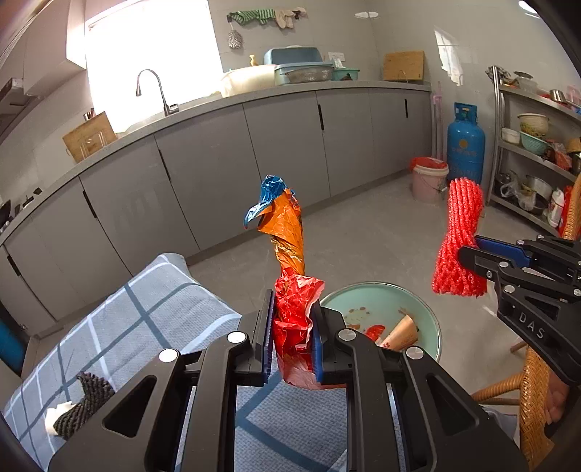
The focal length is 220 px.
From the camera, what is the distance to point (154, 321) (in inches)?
10.17

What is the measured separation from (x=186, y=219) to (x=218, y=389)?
108.9 cm

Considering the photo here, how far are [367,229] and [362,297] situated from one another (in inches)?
32.55

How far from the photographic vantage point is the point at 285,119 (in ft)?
3.294

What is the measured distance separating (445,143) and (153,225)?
2.117 metres

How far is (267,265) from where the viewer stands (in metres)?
1.072

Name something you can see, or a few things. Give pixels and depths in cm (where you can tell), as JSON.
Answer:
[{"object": "pale green basin", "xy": [418, 301], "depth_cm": 32.3}, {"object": "black mesh scrap", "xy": [85, 399]}, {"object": "grey checked cloth", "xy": [153, 309], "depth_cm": 27.8}]

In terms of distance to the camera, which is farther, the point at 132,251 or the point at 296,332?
the point at 132,251

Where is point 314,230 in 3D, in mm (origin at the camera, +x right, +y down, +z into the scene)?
(147, -41, 1224)

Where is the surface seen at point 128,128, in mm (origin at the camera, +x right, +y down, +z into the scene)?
(-1039, -716, 1062)

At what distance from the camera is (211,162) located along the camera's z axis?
951 mm

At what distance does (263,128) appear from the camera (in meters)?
0.982

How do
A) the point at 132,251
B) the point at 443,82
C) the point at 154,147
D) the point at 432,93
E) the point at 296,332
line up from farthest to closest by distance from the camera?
1. the point at 432,93
2. the point at 443,82
3. the point at 132,251
4. the point at 154,147
5. the point at 296,332

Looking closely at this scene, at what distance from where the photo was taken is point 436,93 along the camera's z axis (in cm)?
122.0

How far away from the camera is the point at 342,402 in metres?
0.149

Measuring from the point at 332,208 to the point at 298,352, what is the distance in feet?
4.434

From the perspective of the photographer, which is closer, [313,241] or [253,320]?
[253,320]

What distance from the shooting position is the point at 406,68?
132.9cm
